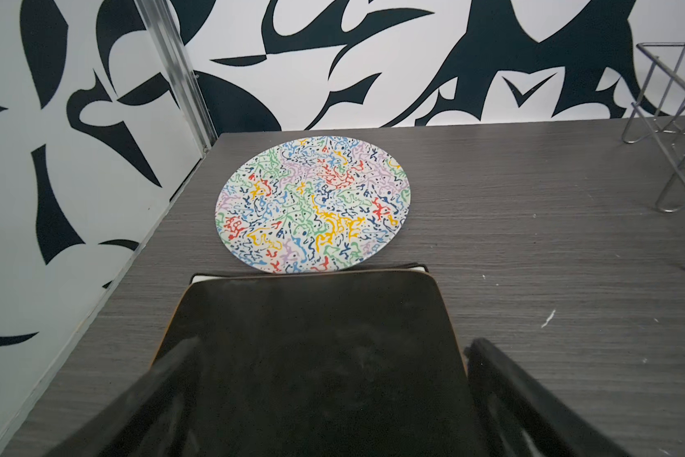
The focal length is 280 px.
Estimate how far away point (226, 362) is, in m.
0.183
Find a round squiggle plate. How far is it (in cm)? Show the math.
Pixel: (312, 207)
Edges: (215, 209), (409, 198)
Apparent span = sqrt((409 - 215)^2 + (209 - 198)^2) = 194 px
True span: about 24.7 cm
Distance = focal length * true span / apparent span = 280 * 24.7 / 194 = 35.6 cm
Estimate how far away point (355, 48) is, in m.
0.464
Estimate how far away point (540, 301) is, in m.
0.250
